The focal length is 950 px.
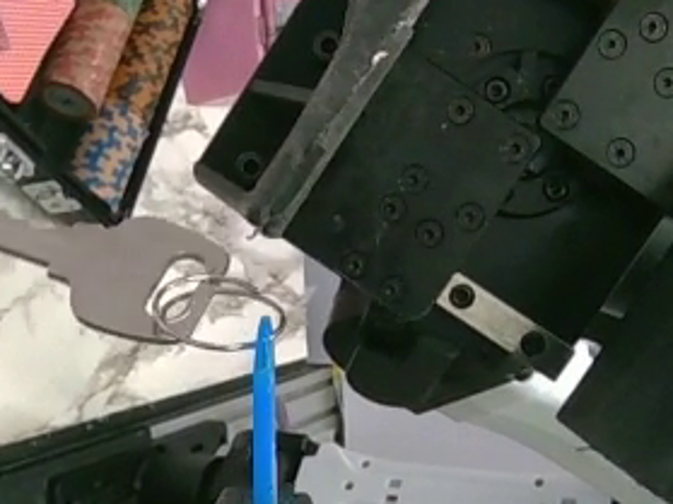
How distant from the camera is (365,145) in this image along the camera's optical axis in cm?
21.5

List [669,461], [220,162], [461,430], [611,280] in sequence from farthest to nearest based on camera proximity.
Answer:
[461,430]
[611,280]
[220,162]
[669,461]

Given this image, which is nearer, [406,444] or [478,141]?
[478,141]

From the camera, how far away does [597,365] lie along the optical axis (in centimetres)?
19.1

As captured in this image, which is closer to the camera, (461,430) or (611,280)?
(611,280)

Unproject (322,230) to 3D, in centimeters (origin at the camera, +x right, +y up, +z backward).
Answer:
(-0.3, 0.4, -21.3)

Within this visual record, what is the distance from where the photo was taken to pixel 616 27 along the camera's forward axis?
0.702 feet

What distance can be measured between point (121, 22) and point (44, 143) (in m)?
0.09

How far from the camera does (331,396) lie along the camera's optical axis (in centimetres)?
94.6

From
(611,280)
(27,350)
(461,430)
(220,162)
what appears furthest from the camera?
(461,430)

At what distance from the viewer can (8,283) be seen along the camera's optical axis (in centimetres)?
57.4

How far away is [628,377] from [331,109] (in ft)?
0.24

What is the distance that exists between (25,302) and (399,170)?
0.43 meters

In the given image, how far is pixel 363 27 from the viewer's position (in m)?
0.17

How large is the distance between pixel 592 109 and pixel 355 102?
0.07m

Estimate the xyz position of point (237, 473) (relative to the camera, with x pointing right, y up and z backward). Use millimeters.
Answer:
(-67, -149, -621)

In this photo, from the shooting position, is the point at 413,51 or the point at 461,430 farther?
the point at 461,430

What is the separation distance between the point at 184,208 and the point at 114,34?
0.17 meters

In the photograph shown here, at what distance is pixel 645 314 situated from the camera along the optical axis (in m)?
0.18

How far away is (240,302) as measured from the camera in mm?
803

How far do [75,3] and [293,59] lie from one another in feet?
1.41

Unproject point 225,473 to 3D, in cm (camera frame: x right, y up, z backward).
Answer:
(-7.6, -15.2, -63.3)

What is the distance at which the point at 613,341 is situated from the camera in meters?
0.19
